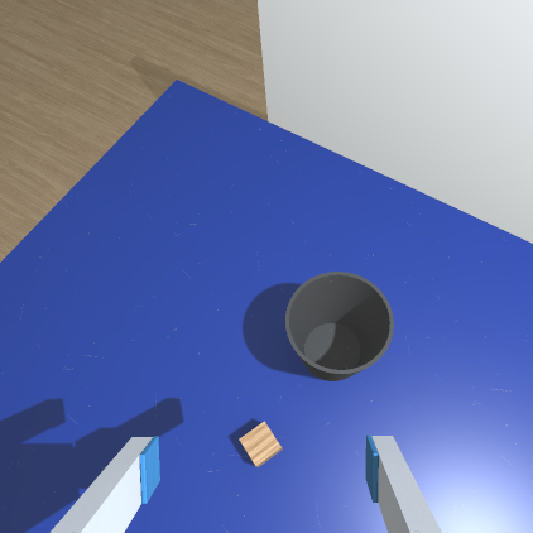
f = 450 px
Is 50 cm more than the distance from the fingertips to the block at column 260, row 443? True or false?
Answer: true
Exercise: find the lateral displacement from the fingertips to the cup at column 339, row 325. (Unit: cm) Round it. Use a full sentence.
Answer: The side-to-side move that centers the gripper on the cup at column 339, row 325 is 5 cm right.
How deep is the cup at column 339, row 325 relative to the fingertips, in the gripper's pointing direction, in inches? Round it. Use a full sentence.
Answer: The approach depth from the fingertips to the cup at column 339, row 325 is about 11 in.
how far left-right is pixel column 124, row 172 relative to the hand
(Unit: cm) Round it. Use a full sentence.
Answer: The horizontal offset in the image from the tool tip to pixel column 124, row 172 is 18 cm left.
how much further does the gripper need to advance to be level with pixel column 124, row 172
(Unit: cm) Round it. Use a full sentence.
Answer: In the gripper's forward direction, the gap from the tips to pixel column 124, row 172 measures 36 cm.
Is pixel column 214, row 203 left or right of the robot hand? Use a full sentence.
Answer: The lateral correction needed for pixel column 214, row 203 is to the left.
